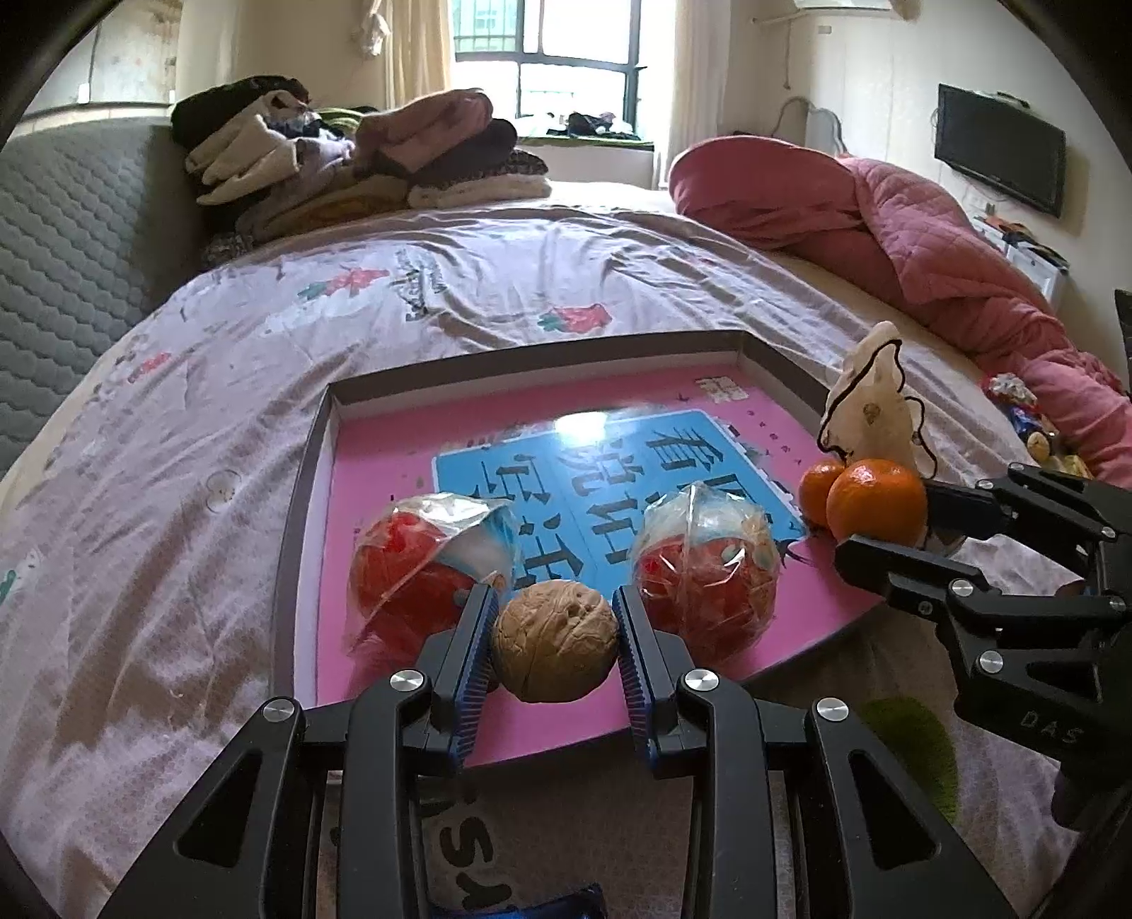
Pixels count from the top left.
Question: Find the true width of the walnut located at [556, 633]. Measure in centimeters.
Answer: 3.0 centimetres

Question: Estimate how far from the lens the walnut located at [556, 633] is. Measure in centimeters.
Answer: 9.5 centimetres

